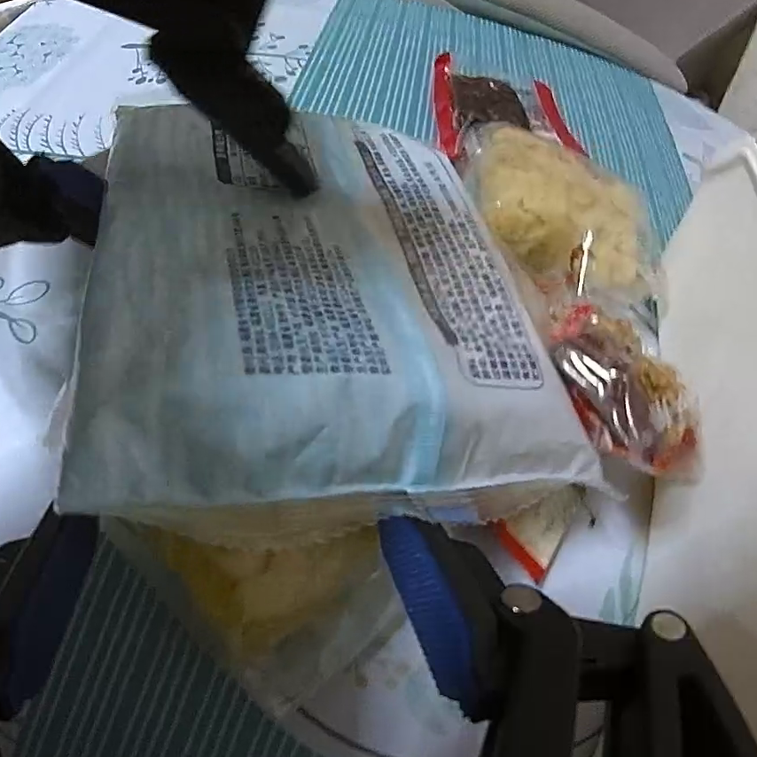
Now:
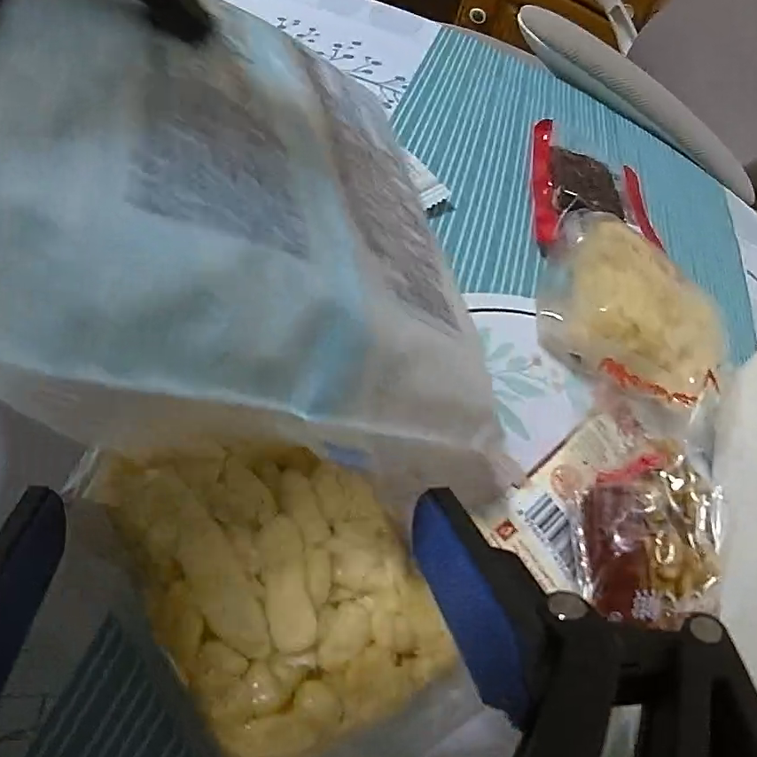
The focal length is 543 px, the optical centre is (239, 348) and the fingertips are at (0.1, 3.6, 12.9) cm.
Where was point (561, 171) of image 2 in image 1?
[458, 95]
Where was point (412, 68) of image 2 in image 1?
[314, 35]
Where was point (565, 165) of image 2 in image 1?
[461, 89]
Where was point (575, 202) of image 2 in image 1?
[471, 119]
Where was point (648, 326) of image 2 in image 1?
[552, 213]
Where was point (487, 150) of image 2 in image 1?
[389, 93]
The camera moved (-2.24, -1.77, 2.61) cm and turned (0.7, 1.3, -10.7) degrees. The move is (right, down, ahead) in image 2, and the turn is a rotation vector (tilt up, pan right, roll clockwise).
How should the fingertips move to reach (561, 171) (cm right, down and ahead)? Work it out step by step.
Same point in image 1: (458, 95)
Lens distortion: too large to triangulate
Depth by eye ≈ 19.4 cm
Right of the camera ≈ 13.8 cm
Down from the camera ≈ -7.6 cm
Offset = (right, down, depth) - fingertips = (13.8, -7.6, 19.4) - (0.1, 3.6, 12.9) = (13.7, -11.2, 6.5) cm
Would the fingertips close on that exact spot? no
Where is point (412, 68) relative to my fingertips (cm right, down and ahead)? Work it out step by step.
Same point in image 1: (314, 35)
Lens distortion: too large to triangulate
Depth by eye ≈ 25.1 cm
Right of the camera ≈ 9.2 cm
Down from the camera ≈ -14.9 cm
Offset = (right, down, depth) - fingertips = (9.2, -14.9, 25.1) - (0.1, 3.6, 12.9) = (9.1, -18.5, 12.2) cm
Would the fingertips close on that exact spot? no
